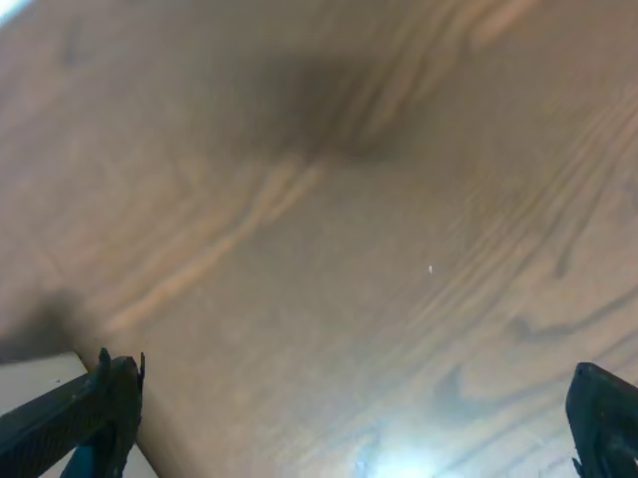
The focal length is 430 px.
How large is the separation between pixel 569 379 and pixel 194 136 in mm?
359

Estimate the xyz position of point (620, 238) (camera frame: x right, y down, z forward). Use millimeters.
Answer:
(223, 0, 301)

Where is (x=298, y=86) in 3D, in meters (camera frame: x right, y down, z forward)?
(-0.017, -0.132, 0.375)

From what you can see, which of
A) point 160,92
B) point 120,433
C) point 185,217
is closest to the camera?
point 120,433

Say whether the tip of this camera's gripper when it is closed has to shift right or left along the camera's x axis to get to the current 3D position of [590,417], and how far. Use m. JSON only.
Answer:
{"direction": "right", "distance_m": 0.048}

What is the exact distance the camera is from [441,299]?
32.2 cm

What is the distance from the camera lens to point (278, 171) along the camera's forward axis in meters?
0.37

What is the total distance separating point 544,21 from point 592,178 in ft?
0.45

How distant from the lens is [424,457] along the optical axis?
308mm

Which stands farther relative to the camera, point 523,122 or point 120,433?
point 523,122

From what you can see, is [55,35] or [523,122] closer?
[523,122]

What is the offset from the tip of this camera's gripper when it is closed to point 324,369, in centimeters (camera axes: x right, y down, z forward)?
(-0.2, 6.6, 23.9)

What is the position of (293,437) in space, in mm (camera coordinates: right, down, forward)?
(-19, 152, 331)

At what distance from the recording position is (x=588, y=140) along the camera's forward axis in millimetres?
316

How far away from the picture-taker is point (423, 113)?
347 mm

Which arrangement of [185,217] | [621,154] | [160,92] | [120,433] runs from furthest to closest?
1. [160,92]
2. [185,217]
3. [621,154]
4. [120,433]

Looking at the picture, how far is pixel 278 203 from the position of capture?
36.3 centimetres

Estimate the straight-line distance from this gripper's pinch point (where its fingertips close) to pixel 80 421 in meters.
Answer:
0.05

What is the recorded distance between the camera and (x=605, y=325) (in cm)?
29.4

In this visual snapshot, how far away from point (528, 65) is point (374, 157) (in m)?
0.14

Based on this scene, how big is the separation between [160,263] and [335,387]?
0.591 ft

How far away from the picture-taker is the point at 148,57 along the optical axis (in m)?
0.41

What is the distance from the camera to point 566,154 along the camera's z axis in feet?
1.04

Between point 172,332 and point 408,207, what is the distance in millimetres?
219

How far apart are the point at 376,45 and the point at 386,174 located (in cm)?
11.5

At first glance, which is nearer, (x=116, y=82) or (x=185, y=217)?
(x=185, y=217)

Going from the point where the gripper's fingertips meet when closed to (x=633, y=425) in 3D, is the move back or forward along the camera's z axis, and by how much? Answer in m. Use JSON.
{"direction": "back", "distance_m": 0.025}
